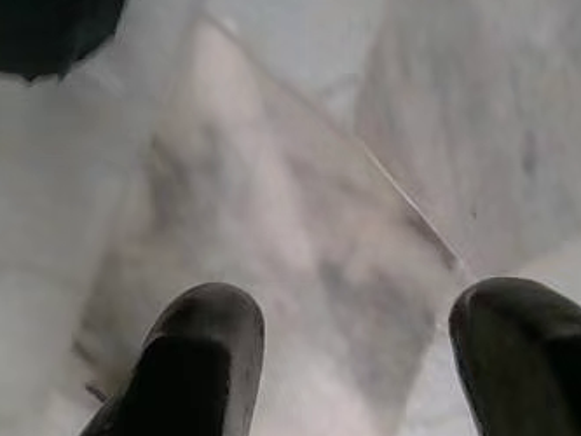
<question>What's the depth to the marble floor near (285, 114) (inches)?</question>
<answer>Looks like 26.4 in.</answer>
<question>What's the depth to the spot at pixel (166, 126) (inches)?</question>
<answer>Looks like 26.0 in.</answer>
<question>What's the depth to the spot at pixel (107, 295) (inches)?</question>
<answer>Looks like 25.2 in.</answer>
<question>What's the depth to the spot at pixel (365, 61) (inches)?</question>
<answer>Looks like 26.9 in.</answer>
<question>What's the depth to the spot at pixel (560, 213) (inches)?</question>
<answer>Looks like 27.1 in.</answer>
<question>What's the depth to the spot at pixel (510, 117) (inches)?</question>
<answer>Looks like 27.1 in.</answer>
